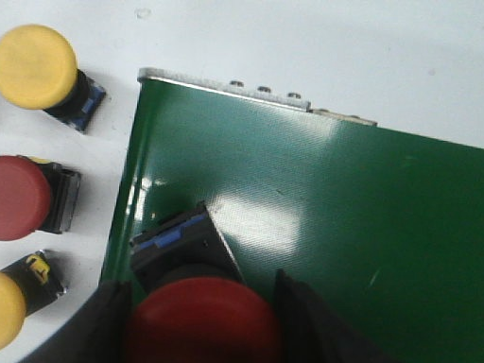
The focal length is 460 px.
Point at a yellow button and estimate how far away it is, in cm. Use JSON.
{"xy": [34, 63], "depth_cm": 20.6}
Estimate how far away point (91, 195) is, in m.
0.281
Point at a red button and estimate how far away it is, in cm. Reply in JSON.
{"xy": [7, 193], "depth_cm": 20.5}
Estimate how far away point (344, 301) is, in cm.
21.6
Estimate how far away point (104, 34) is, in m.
0.281
